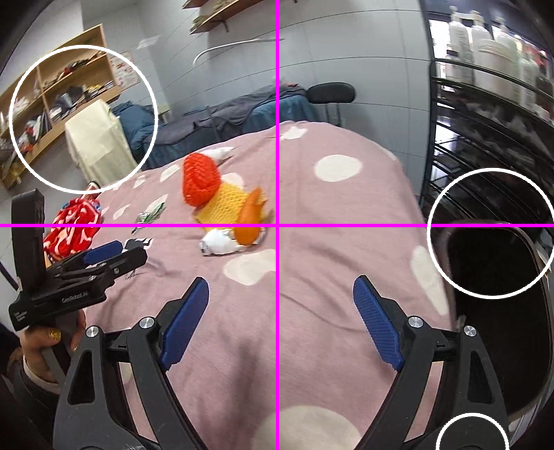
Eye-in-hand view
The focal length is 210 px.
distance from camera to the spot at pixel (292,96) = 1.045 m.
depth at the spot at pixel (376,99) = 1.001 m.
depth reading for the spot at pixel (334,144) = 0.340 m.
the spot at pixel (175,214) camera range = 0.335 m.
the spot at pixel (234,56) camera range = 1.332 m.
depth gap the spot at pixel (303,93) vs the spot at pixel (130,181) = 0.432 m.
